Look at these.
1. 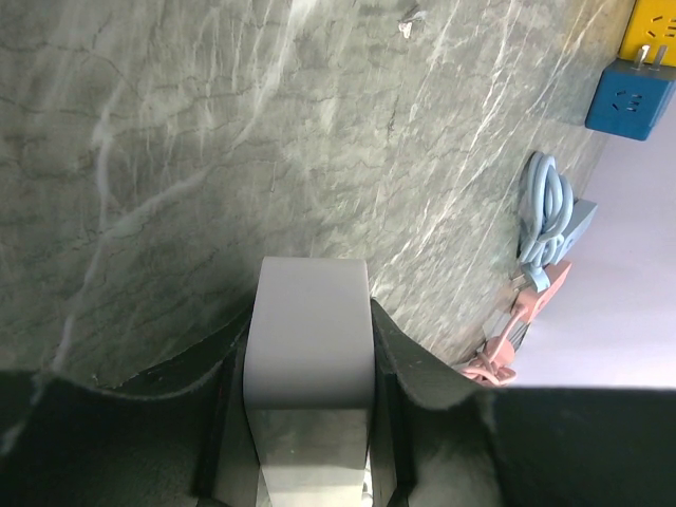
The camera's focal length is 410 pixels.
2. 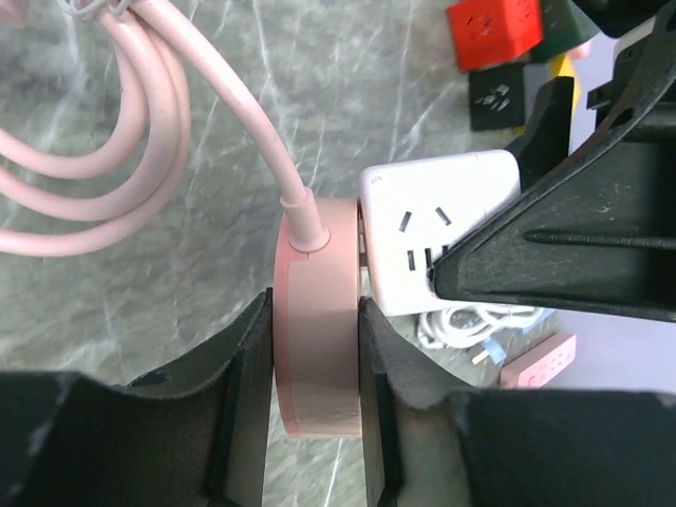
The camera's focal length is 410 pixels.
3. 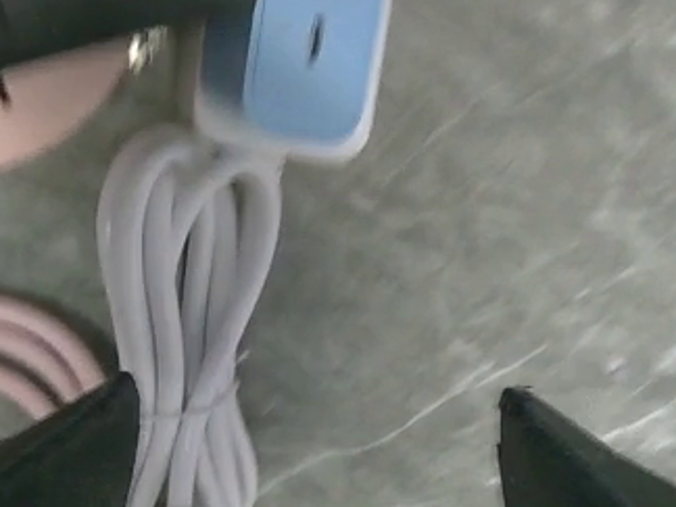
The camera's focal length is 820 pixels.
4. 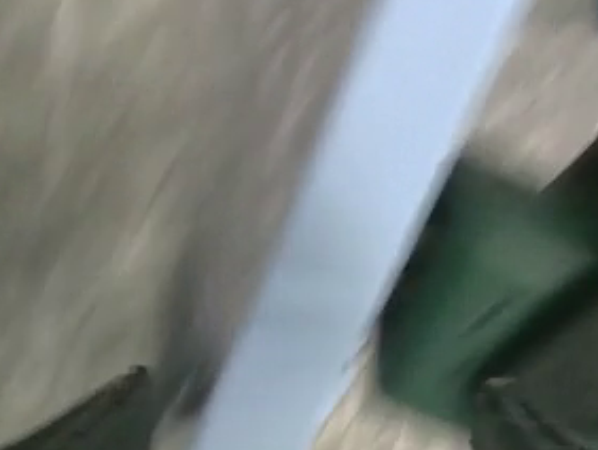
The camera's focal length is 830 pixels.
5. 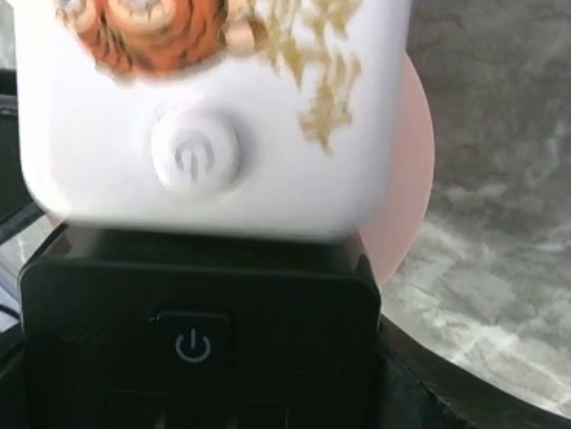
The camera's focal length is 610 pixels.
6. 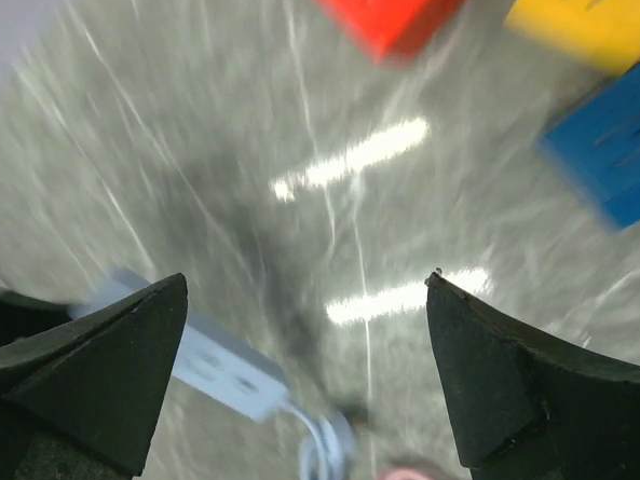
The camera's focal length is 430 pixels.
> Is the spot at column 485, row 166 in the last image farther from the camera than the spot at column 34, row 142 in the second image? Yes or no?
Yes.
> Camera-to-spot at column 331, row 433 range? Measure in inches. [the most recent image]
16.2 inches.
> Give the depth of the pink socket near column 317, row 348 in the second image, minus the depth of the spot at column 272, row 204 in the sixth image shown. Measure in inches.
-9.3 inches.
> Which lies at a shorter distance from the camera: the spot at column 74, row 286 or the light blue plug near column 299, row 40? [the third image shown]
The light blue plug near column 299, row 40.
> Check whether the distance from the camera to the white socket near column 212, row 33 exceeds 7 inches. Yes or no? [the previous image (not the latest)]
No.
